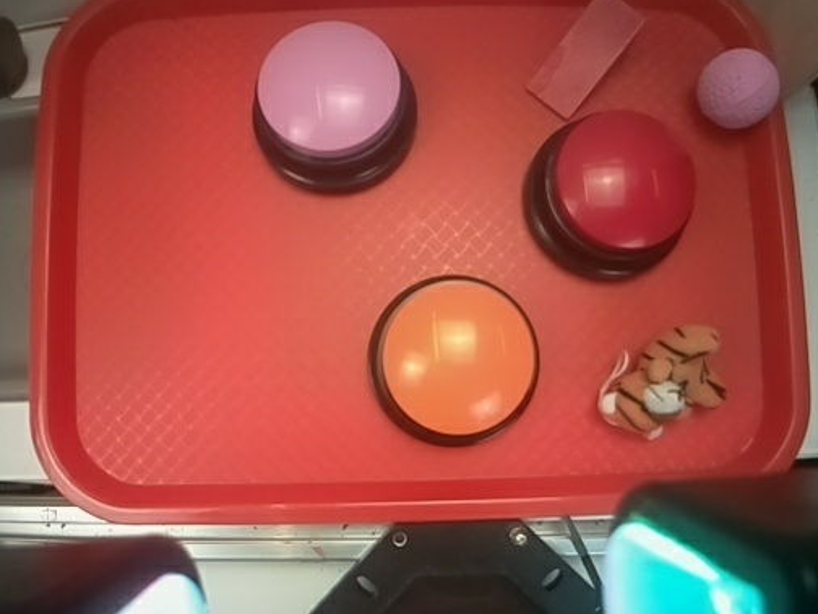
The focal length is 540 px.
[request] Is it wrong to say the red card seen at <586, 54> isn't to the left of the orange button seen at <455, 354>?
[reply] no
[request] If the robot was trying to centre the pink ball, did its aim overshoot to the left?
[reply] yes
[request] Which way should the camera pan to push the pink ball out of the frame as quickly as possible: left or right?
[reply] left
